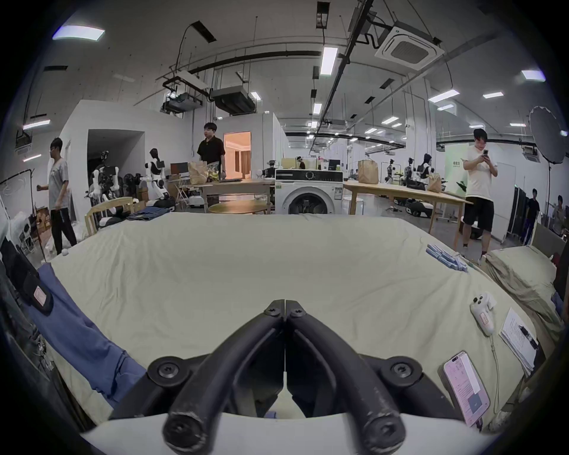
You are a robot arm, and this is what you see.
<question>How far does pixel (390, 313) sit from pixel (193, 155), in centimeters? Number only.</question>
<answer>675.2</answer>
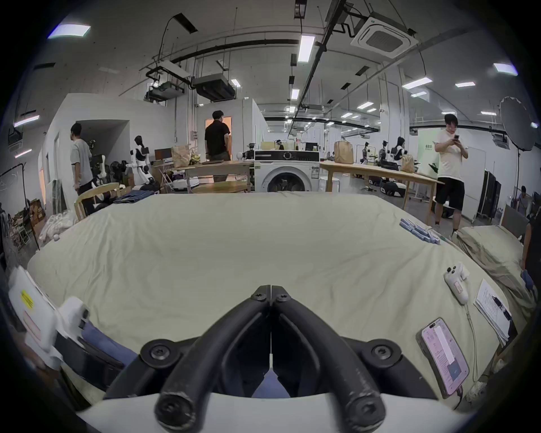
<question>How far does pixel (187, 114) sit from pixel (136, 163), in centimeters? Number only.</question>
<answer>329.3</answer>
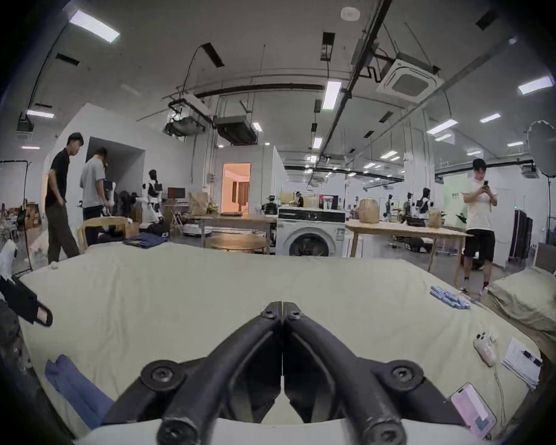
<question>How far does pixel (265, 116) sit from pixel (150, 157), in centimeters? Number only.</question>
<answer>530.5</answer>
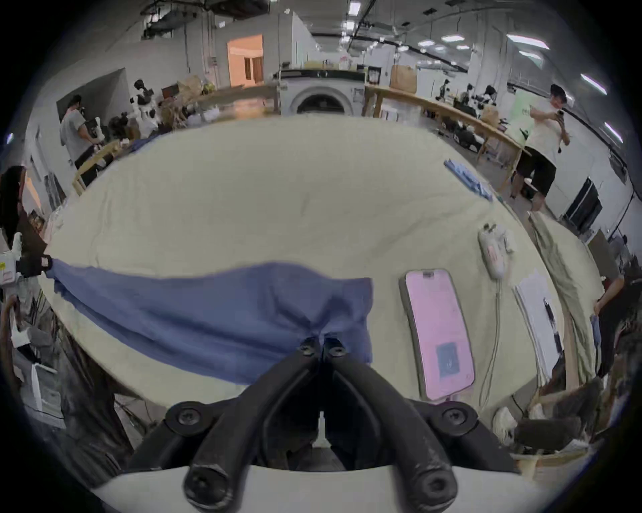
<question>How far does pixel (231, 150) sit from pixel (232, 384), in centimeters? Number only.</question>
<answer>57.6</answer>
